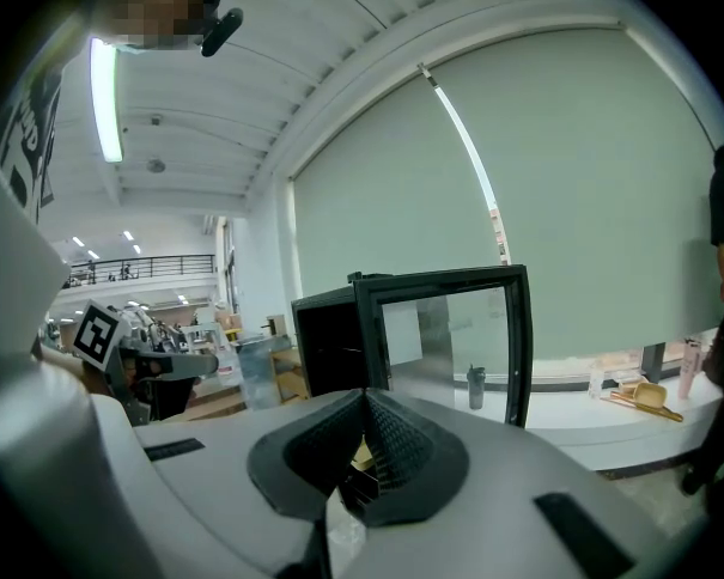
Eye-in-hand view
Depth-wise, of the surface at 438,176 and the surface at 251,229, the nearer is the surface at 438,176.
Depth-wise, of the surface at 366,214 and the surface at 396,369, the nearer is the surface at 396,369.
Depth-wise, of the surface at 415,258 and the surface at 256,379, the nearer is the surface at 415,258.
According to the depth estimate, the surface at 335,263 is 1.52 m from the camera.
